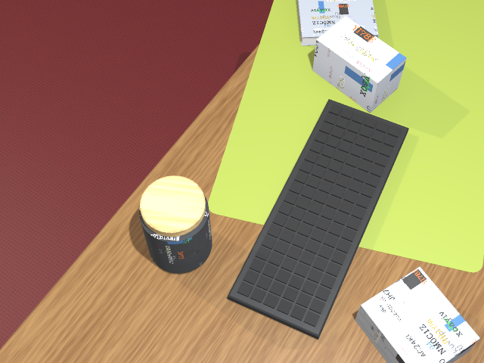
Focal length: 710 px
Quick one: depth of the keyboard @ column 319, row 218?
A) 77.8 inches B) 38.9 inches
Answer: B
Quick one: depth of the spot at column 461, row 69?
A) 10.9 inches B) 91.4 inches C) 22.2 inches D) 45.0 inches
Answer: D
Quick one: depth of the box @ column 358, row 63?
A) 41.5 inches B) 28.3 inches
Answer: A
